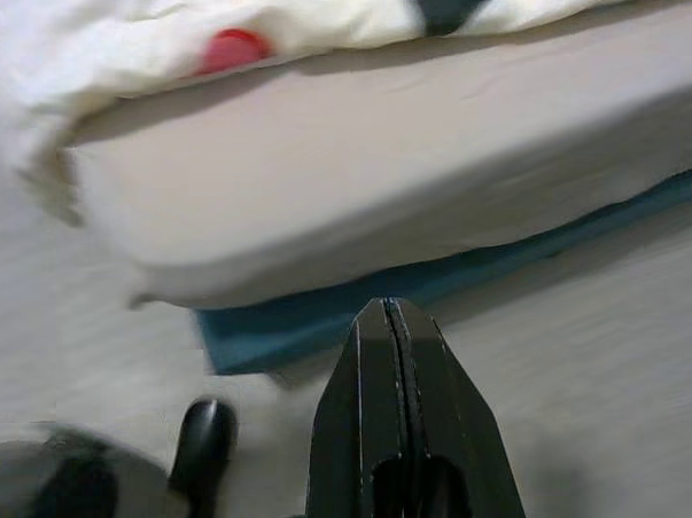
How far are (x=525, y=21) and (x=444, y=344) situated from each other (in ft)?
1.157

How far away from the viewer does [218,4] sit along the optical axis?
0.346m

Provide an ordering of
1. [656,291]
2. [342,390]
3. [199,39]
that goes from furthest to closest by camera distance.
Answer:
[656,291]
[199,39]
[342,390]

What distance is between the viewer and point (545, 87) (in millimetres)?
364

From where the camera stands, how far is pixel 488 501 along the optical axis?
6.2 centimetres

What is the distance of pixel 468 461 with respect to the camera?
6.6cm

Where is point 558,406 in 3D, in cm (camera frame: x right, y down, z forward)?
(35.6, 24.7, 77.2)

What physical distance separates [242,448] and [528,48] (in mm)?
648

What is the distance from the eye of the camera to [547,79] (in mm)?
364

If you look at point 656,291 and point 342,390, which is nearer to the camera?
point 342,390

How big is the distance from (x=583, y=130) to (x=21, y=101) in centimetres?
45.1

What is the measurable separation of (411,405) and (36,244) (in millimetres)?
982

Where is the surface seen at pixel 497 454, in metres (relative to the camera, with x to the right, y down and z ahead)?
(0.022, 0.029, 0.068)

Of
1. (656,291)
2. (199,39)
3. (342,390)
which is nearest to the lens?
(342,390)

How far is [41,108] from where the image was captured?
364 millimetres

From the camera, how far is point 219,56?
348 mm

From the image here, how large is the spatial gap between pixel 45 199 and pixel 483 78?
0.417 metres

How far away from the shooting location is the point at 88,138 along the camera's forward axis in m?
0.381

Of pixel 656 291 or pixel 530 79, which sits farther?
pixel 656 291

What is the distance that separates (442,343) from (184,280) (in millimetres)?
317

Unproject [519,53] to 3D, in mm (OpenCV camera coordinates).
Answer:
(140, -166, 368)

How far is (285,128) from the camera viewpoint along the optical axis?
0.375 meters
